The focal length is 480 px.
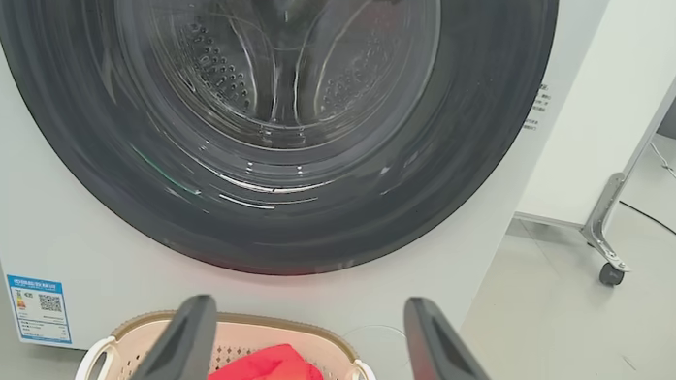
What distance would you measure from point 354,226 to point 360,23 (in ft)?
0.648

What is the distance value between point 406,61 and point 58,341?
0.551 metres

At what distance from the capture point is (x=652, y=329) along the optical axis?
37.52 inches

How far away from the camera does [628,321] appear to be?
0.960 meters

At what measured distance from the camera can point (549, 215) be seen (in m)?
1.234

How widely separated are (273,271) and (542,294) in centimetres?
69.2

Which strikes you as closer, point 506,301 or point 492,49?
point 492,49

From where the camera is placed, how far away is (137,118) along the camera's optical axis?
0.479 meters

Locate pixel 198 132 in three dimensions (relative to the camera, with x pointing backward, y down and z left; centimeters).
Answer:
(-50.1, -5.9, 14.4)

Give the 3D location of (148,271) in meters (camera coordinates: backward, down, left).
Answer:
(-0.557, 0.099, 0.227)

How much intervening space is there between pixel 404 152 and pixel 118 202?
0.303 meters

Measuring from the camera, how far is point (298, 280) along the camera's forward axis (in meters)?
0.570

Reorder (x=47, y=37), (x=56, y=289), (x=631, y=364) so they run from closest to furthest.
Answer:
(x=47, y=37), (x=56, y=289), (x=631, y=364)

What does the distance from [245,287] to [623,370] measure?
0.690m

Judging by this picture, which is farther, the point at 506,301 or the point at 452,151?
the point at 506,301

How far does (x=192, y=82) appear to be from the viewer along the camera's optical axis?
0.503m

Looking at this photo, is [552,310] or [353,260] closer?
[353,260]

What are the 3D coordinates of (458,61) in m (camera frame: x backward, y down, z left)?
(-0.450, -0.113, -0.108)

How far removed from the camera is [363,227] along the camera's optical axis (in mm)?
496

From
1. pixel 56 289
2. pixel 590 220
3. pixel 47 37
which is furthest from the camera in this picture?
pixel 590 220

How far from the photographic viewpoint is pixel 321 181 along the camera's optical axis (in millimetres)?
499

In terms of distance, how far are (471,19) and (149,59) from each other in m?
0.304

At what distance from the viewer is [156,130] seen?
0.486m
